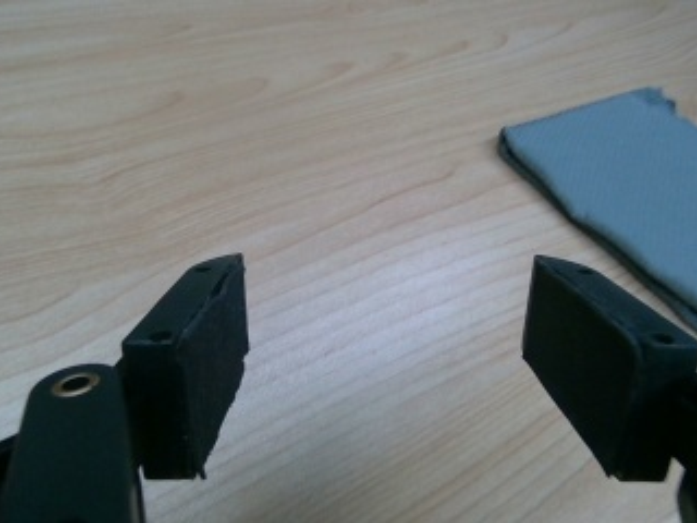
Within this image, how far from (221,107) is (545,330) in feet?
0.591

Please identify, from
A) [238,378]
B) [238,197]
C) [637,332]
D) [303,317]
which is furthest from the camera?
[238,197]

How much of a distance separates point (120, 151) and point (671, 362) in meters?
0.196

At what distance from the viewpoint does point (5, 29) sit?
0.768ft

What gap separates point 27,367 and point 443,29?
287mm

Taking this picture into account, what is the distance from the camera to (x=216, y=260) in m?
0.096

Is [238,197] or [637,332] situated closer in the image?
[637,332]

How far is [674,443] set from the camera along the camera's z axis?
0.069 meters

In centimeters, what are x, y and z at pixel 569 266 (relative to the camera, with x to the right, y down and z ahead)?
(4.4, 0.1, 9.4)

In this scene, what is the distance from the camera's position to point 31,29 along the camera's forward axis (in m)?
0.237

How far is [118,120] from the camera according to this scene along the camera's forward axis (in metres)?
0.203

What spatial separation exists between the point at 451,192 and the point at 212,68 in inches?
5.38

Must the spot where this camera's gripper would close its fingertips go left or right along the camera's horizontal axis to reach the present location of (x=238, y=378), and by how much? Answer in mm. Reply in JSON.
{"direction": "left", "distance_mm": 30}

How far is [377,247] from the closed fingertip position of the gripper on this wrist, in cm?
6.6

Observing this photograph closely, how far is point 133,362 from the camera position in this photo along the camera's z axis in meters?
0.066

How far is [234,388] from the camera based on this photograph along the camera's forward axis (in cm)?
9.1

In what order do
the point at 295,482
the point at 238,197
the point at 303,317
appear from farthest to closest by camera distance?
the point at 238,197 > the point at 303,317 > the point at 295,482

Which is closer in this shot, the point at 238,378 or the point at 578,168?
the point at 238,378

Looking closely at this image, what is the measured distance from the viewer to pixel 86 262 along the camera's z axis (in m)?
0.157

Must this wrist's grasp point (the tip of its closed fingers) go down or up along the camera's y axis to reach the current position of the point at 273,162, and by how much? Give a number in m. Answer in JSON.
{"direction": "up", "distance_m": 0.050}

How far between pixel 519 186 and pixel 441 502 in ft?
0.463

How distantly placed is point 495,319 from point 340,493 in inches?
3.11

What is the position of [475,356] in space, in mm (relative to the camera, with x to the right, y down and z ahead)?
(42, 31, 155)

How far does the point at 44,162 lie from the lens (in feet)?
0.597

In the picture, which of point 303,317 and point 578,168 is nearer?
point 303,317

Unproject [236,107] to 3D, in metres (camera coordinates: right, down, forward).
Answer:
(-0.052, -0.072, 0.220)

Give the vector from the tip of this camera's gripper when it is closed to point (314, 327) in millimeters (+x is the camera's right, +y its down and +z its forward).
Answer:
(-19, 14, 40)
